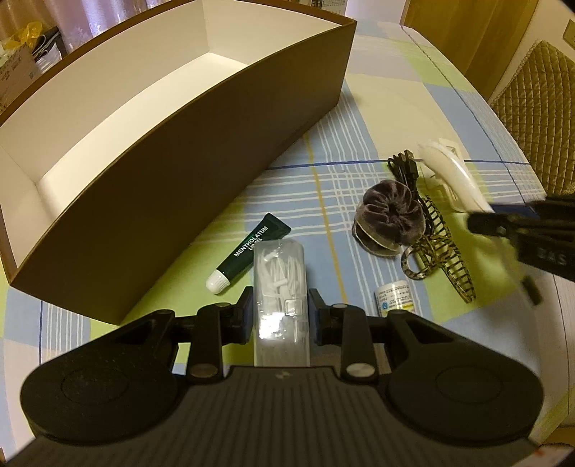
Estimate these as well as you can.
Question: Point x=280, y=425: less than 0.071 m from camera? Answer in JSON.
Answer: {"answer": true}

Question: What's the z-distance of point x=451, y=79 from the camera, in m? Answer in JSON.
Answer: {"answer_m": 0.38}

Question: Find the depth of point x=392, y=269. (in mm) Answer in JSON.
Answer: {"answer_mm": 211}

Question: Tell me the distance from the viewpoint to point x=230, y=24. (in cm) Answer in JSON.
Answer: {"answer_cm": 29}

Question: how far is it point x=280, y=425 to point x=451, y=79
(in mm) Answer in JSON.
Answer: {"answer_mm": 564}

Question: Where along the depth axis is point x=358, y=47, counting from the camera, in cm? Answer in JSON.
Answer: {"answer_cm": 39}

